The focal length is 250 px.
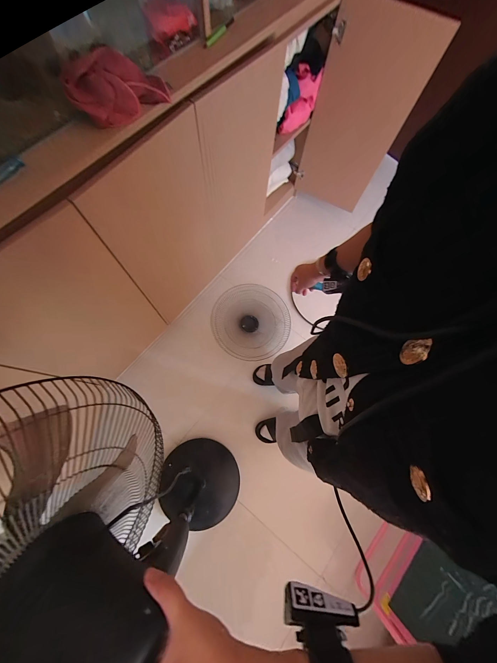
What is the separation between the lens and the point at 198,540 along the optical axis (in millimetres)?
1005

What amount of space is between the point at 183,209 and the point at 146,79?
63.5cm

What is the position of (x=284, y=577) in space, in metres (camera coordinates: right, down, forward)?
(0.146, 0.996, 1.012)

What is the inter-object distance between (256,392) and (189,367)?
36.7cm

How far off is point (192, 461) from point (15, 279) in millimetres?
923

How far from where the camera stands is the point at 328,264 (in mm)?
553

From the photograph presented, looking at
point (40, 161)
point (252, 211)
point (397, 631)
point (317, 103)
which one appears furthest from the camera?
point (252, 211)

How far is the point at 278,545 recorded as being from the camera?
106.7cm

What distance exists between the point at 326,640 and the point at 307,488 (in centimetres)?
106.6

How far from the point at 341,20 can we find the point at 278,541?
2175 mm

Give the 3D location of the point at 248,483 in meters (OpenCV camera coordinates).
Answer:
(0.002, 0.699, 1.146)

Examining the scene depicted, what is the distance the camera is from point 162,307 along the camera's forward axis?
172.9cm

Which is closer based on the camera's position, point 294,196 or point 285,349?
point 285,349

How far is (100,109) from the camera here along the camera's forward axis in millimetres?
500

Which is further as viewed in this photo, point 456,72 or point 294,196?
point 294,196

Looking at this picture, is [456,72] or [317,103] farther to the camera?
[317,103]

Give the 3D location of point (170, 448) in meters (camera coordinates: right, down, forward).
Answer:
(-0.348, 0.523, 1.118)

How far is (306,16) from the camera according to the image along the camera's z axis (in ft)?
3.210

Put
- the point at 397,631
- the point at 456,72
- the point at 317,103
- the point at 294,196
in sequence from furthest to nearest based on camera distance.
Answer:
the point at 294,196 → the point at 317,103 → the point at 456,72 → the point at 397,631

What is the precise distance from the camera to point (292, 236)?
1648 mm

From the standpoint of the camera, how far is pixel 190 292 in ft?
5.978

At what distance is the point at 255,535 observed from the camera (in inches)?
42.01

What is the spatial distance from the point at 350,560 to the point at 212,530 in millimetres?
599
